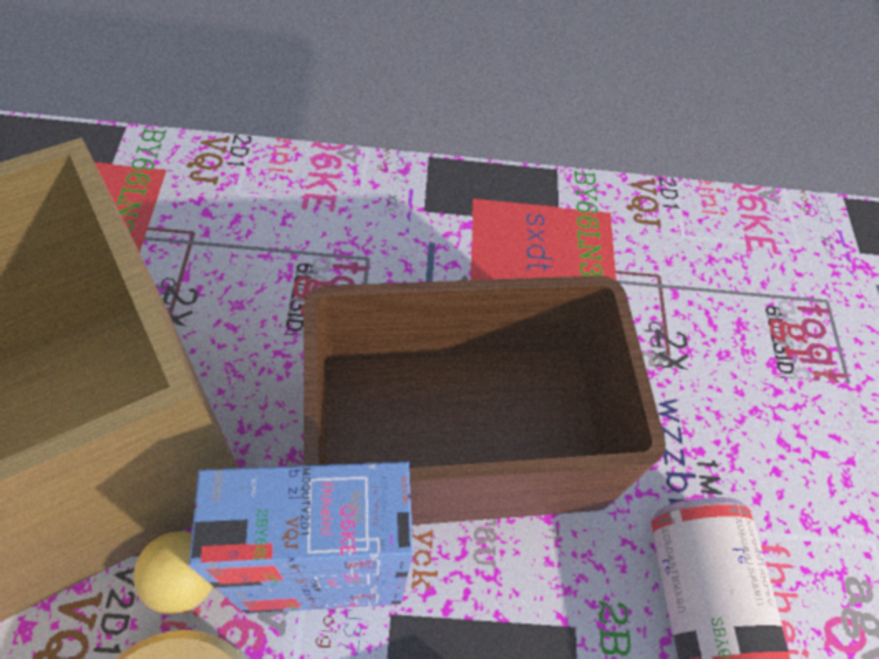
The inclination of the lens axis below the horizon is 60 degrees.
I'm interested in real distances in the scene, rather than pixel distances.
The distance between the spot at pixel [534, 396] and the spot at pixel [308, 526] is 20.7 cm.
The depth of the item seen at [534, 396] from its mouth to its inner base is 7.7 cm.
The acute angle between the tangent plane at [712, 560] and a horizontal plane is 24 degrees.
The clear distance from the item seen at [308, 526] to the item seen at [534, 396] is 0.5 cm.
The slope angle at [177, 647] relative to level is 0 degrees.
